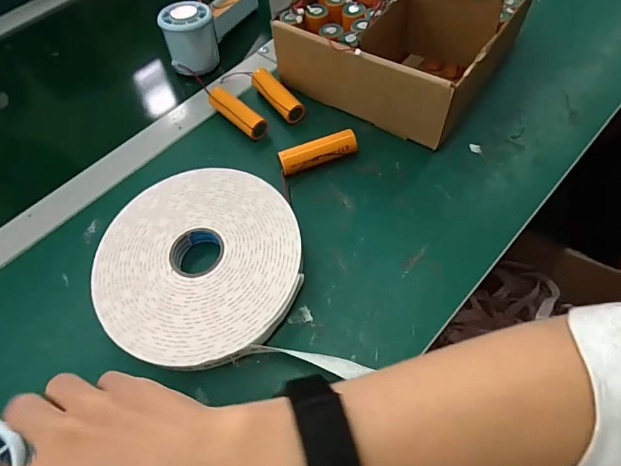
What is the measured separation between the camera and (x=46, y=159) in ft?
3.028

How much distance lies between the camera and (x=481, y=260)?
31.9 cm

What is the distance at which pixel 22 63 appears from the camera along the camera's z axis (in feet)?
1.928

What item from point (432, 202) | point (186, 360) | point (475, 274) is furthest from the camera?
point (432, 202)

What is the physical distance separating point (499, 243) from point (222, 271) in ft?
0.714

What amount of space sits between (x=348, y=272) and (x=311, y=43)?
207mm

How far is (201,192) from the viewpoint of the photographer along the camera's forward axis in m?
0.343

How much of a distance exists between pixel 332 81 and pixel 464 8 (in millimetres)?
130

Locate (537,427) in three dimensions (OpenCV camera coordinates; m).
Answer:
(0.093, 0.079, 0.172)

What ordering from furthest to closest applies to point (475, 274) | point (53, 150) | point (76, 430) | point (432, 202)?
1. point (53, 150)
2. point (432, 202)
3. point (475, 274)
4. point (76, 430)

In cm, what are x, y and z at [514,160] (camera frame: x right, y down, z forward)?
(18.2, -6.5, 36.6)

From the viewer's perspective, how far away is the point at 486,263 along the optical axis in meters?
0.319

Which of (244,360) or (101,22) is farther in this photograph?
(101,22)

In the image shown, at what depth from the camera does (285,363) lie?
29.0cm

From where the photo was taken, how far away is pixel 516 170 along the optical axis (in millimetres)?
359

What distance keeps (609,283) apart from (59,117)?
1.077m

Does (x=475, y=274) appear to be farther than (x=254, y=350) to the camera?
Yes

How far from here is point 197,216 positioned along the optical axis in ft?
1.085

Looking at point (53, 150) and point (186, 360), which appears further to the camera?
point (53, 150)

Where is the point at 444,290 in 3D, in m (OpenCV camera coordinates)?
(0.101, 0.043, 0.310)

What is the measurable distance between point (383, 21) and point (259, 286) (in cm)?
25.5

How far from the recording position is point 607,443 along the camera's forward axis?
0.168 m

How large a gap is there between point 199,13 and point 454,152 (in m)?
0.305
